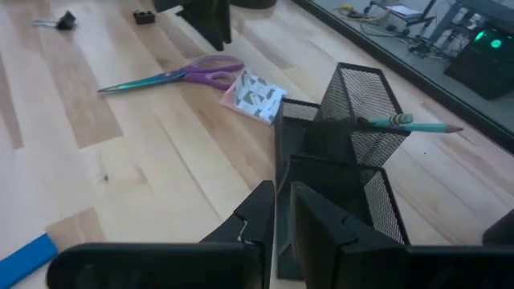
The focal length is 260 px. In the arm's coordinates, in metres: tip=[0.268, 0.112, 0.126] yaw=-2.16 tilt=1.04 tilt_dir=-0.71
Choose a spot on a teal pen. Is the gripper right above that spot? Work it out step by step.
Teal pen: pixel (430, 128)
Where the gripper would land: (236, 272)
Offset right in the picture: about 0.130 m
Offset up in the picture: about 0.081 m
Picture right, in the arm's axes = (cos(yaw), sin(yaw)) = (cos(-2.16), sin(-2.16)) = (-0.556, -0.831)
Picture up, in the arm's axes = (-sin(yaw), cos(yaw)) = (0.831, -0.556)
Move = offset right * picture right + offset up * picture up = 0.130 * (-0.556, -0.831) + 0.081 * (0.831, -0.556) = (-0.005, -0.153) m
Target = tip + move = (0.268, 0.112) + (-0.005, -0.153) = (0.263, -0.041) m
Length of the move = sqrt((-0.005)^2 + (-0.153)^2) = 0.153 m
Lined up (within 0.02 m)? 0.153 >= 0.02, so no
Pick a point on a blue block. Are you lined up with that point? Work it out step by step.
Blue block: pixel (30, 257)
Where the gripper would land: (236, 272)
Offset right in the picture: about -0.162 m
Offset up in the picture: about 0.003 m
Picture right, in the arm's axes = (cos(yaw), sin(yaw)) = (cos(-2.16), sin(-2.16)) = (-0.556, -0.831)
Picture up, in the arm's axes = (-sin(yaw), cos(yaw)) = (0.831, -0.556)
Move = offset right * picture right + offset up * picture up = -0.162 * (-0.556, -0.831) + 0.003 * (0.831, -0.556) = (0.093, 0.133) m
Target = tip + move = (0.268, 0.112) + (0.093, 0.133) = (0.361, 0.245) m
Length of the move = sqrt(0.093^2 + 0.133^2) = 0.162 m
Lined up (within 0.02 m)? 0.162 >= 0.02, so no
